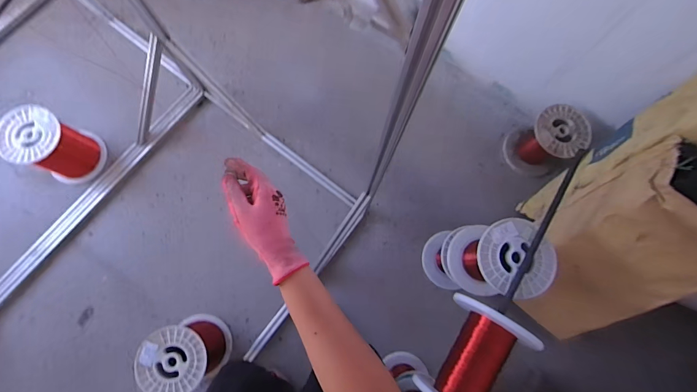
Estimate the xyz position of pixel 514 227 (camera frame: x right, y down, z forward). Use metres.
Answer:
(0.417, 0.079, 0.875)

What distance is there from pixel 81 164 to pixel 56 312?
0.525 metres

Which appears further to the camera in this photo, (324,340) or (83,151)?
(83,151)

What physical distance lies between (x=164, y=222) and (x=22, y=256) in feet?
1.504

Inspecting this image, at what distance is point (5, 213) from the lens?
1252 millimetres

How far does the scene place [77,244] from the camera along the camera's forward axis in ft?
4.056

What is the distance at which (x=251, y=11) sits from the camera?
155.4cm

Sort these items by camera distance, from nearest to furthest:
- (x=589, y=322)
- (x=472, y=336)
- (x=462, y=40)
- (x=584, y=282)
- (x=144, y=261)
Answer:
(x=472, y=336) → (x=584, y=282) → (x=589, y=322) → (x=144, y=261) → (x=462, y=40)

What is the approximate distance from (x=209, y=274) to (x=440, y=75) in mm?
1140

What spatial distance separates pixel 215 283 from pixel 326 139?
670 millimetres

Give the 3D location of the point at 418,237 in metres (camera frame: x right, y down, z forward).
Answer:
(0.259, 0.155, 1.283)

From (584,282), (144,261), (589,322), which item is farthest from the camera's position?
(144,261)

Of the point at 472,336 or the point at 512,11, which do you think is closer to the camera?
the point at 472,336

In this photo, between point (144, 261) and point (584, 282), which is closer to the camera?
point (584, 282)

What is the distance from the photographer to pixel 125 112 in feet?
4.584

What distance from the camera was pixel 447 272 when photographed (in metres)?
1.079

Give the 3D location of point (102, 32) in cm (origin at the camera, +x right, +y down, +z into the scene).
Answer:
(-99.3, -66.1, 140.6)

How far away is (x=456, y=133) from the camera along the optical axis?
4.426 ft

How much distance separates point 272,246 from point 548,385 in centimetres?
117.9

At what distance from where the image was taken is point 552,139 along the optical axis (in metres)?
1.141

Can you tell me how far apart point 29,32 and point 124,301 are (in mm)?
1154

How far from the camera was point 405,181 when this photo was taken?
131.2 centimetres

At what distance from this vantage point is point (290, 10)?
1.520 m
